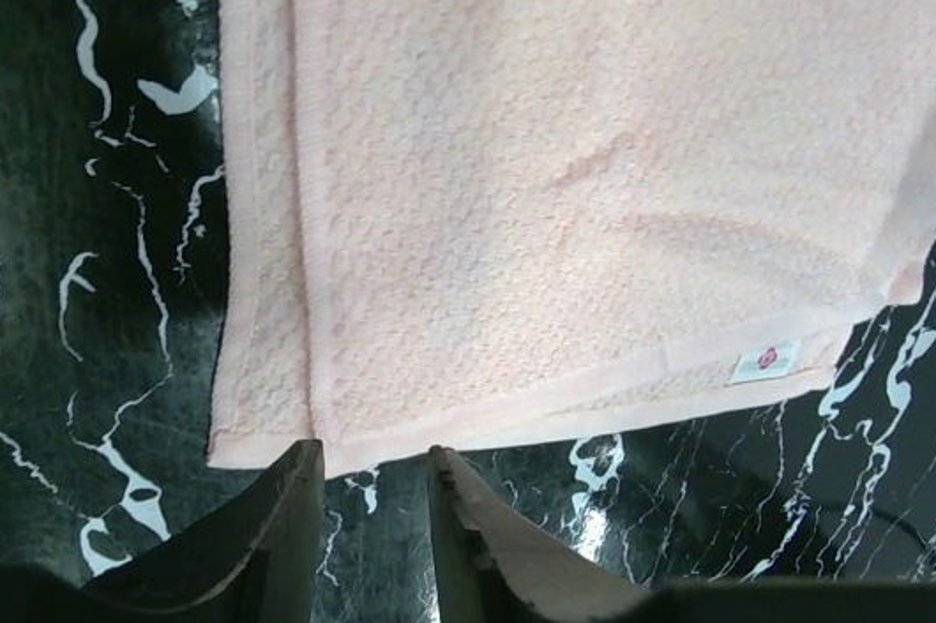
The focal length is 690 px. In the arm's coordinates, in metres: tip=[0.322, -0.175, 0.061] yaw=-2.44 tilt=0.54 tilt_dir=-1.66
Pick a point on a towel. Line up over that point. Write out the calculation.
Towel: pixel (558, 186)
Where the gripper would land: (309, 367)
Error right in the picture ≈ 0.071 m
Error up in the picture ≈ 0.044 m
Picture right, in the arm's axes = (cos(yaw), sin(yaw)) = (cos(-2.44), sin(-2.44)) = (-0.764, -0.645)
Picture up, in the arm's axes = (-sin(yaw), cos(yaw)) = (0.645, -0.764)
Move = error right · picture right + error up · picture up = 0.071 · (-0.764, -0.645) + 0.044 · (0.645, -0.764) = (-0.026, -0.079) m
Target = tip + move = (0.322, -0.175) + (-0.026, -0.079) = (0.296, -0.254) m
Distance to move = √((-0.026)² + (-0.079)²) = 0.083 m
Already lined up (within 0.02 m)? 0.083 ≥ 0.02, so no
